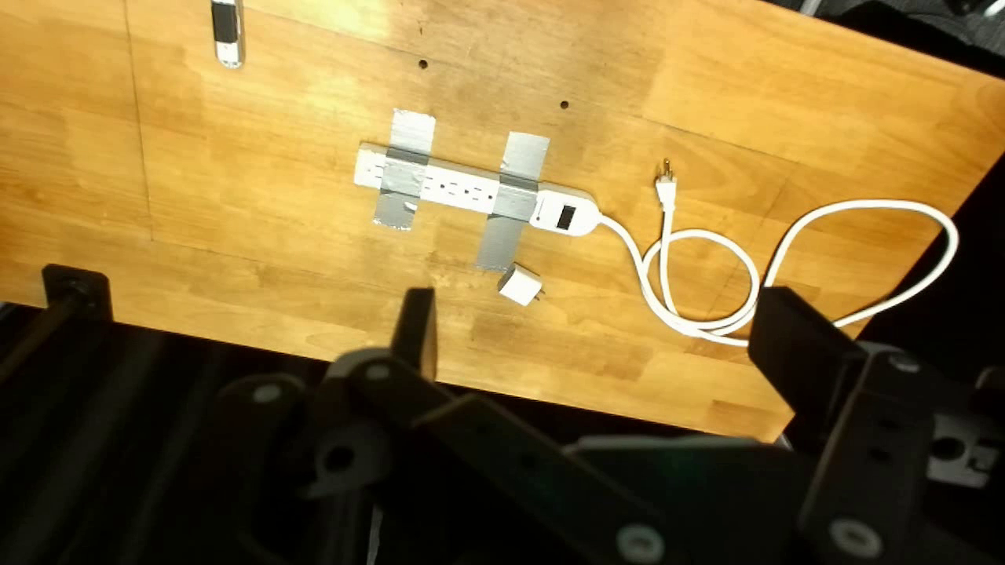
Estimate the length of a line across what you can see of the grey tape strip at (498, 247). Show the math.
Actual span ≈ 7.5 cm
Edge pixels: (493, 270), (507, 217)
Span in pixels = √((507 - 493)² + (270 - 217)²) = 55 px
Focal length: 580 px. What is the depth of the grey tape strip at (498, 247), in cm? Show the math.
Depth = focal length × actual span / span in pixels = 580 × 7.5 / 55 = 79.1 cm
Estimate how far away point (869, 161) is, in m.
0.694
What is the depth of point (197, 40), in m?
0.618
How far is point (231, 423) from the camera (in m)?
0.095
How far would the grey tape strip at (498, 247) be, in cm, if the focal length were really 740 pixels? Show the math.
Depth = focal length × actual span / span in pixels = 740 × 7.5 / 55 = 100.9 cm
